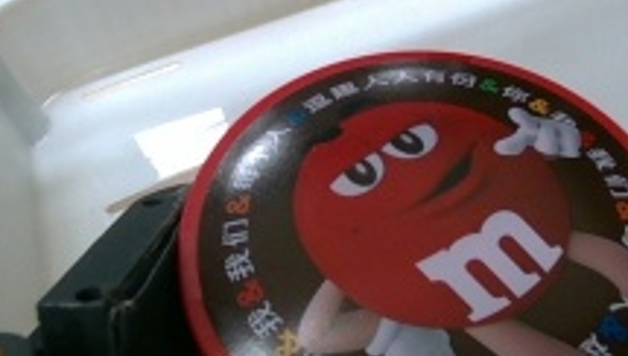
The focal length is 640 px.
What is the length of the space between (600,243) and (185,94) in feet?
0.55

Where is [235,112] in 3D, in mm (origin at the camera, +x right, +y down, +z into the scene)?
(-25, -22, 211)

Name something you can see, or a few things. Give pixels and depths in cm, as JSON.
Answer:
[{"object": "round tin", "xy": [436, 264], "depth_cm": 7.7}]

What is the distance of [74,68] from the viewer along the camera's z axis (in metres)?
0.23

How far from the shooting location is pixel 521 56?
212 mm

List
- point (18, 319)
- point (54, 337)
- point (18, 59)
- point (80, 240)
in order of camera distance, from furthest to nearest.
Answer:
1. point (18, 59)
2. point (80, 240)
3. point (18, 319)
4. point (54, 337)

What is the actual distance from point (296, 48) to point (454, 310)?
170 millimetres

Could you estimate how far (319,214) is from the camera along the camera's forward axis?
0.08 metres

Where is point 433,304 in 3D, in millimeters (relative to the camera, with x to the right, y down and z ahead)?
(14, 15, 73)

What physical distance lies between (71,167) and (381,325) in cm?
15.6

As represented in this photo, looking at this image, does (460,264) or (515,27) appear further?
(515,27)

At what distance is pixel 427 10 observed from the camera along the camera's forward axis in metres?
0.23

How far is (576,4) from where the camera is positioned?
0.744 ft

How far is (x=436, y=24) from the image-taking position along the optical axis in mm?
230

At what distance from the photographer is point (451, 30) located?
22.6 centimetres

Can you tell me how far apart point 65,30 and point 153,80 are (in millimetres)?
32

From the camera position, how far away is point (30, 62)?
0.705ft

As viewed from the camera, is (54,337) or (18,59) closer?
(54,337)
